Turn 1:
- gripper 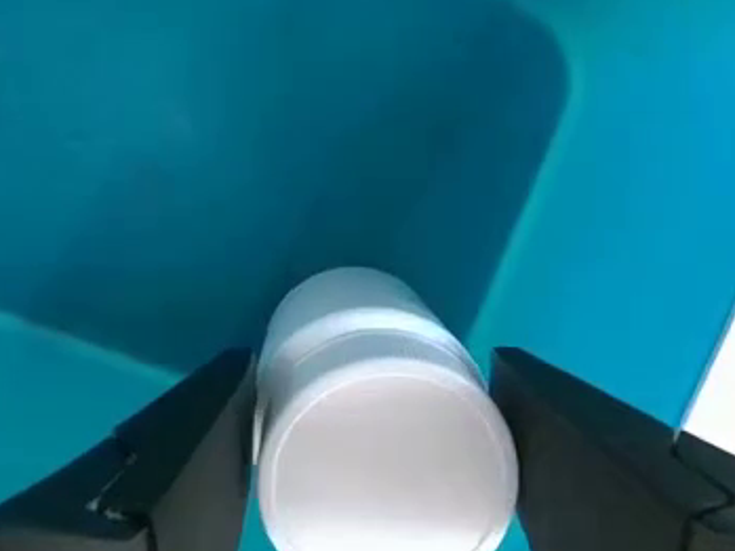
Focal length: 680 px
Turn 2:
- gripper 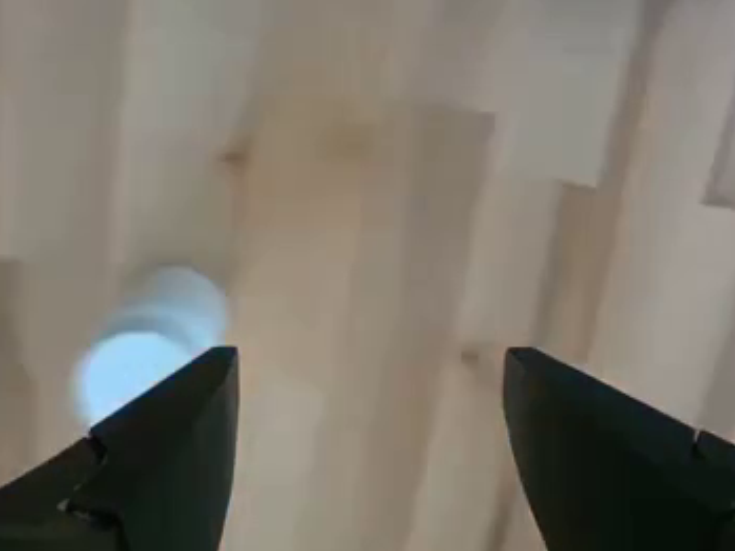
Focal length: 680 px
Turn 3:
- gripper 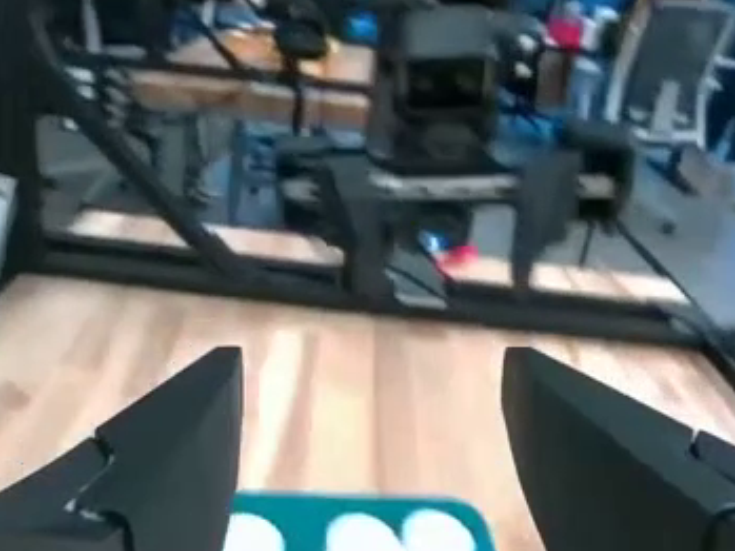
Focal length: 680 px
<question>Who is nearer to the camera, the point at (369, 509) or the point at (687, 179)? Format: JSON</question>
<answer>{"answer": "point at (369, 509)"}</answer>
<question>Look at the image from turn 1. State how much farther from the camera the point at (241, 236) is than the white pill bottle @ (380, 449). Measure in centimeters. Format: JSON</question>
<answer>{"answer_cm": 6.5}</answer>
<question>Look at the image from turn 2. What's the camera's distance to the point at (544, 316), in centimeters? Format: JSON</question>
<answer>{"answer_cm": 27.5}</answer>
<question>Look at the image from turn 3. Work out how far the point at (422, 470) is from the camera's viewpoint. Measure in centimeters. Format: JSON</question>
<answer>{"answer_cm": 51.8}</answer>
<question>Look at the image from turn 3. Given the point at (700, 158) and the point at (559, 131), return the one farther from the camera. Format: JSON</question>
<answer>{"answer": "point at (700, 158)"}</answer>
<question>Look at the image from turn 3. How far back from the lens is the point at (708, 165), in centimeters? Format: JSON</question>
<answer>{"answer_cm": 450.8}</answer>
